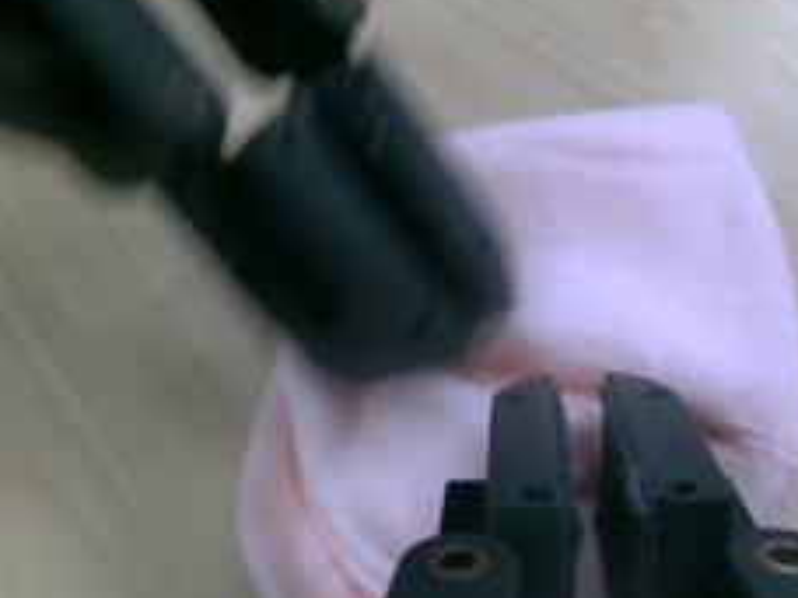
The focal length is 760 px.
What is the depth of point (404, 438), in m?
0.107
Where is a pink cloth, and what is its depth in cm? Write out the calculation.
Pixel: (624, 201)
Edges: (252, 436), (787, 272)
Apparent size = √((787 - 252)² + (436 - 272)²) = 560 px
Real size ≈ 8.4 cm
Distance from the camera = focal length × real size / apparent size = 760 × 8.4 / 560 = 11.4 cm
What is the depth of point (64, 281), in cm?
15.3
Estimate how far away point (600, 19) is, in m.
0.201
